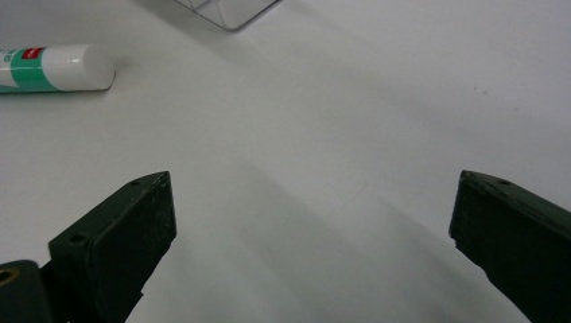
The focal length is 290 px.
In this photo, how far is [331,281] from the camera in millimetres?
112

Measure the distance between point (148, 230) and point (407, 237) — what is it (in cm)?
9.5

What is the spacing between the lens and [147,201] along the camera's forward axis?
76mm

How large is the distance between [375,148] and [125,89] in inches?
5.94

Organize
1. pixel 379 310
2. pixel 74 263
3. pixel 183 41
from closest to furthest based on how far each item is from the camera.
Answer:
pixel 74 263, pixel 379 310, pixel 183 41

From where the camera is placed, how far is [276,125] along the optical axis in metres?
0.152

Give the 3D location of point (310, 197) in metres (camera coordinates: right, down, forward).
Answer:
(0.011, 0.016, 0.130)

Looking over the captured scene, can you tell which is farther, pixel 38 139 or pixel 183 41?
pixel 183 41

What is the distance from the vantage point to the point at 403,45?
170 mm

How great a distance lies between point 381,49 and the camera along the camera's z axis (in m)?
0.170

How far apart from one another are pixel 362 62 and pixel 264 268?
0.123 m

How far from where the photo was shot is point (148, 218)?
0.076m

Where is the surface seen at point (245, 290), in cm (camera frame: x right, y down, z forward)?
(-1.5, 5.1, 11.4)

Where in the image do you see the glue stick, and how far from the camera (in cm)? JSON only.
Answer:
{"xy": [54, 67], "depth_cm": 16.3}

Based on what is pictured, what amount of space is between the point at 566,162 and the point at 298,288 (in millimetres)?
125

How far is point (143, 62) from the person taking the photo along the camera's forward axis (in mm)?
189

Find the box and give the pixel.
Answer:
[229, 12]

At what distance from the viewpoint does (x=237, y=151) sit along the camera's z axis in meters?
0.147

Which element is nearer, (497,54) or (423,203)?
(423,203)
